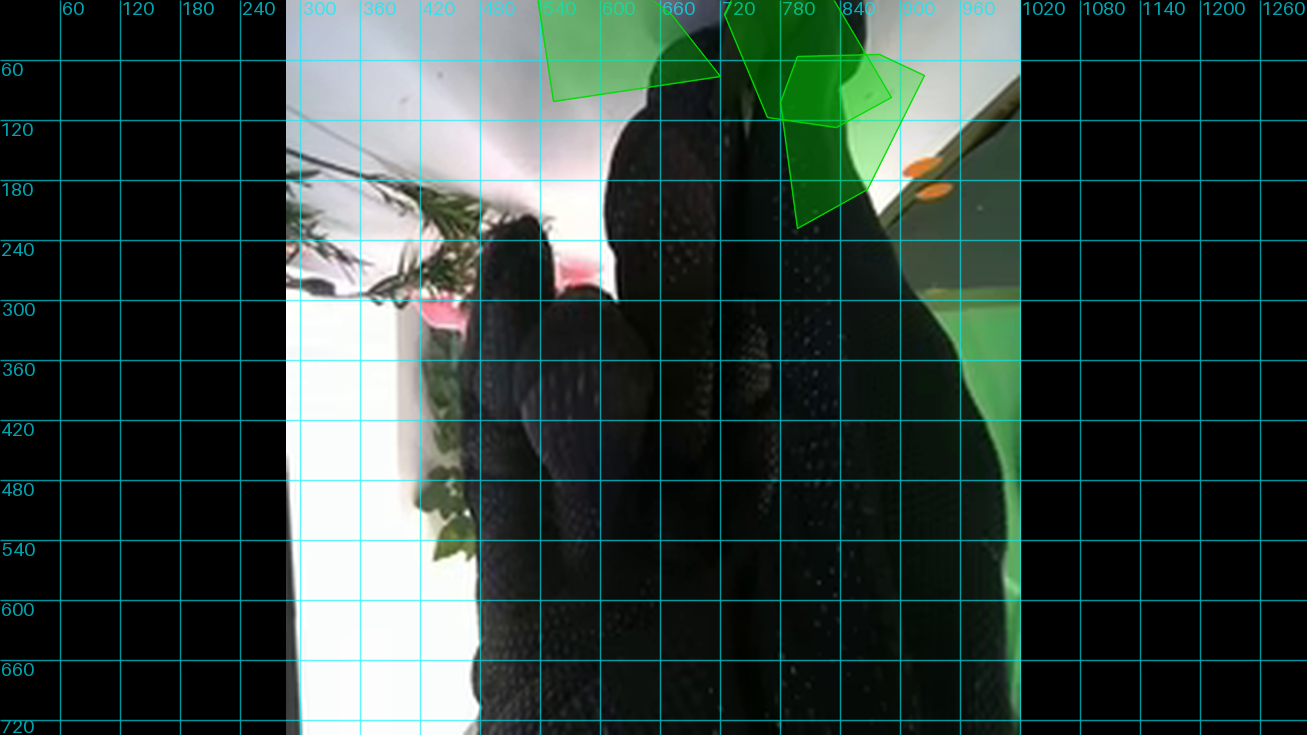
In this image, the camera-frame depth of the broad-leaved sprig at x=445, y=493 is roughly 9.4 feet.
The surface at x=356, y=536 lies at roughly 8.2 feet from the camera.
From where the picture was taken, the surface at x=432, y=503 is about 9.2 feet away.
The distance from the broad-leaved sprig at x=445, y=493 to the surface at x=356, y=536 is 1.8 feet.
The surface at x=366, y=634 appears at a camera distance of 8.3 feet.
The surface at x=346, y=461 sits 8.1 feet from the camera.
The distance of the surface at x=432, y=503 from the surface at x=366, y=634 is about 2.0 feet.
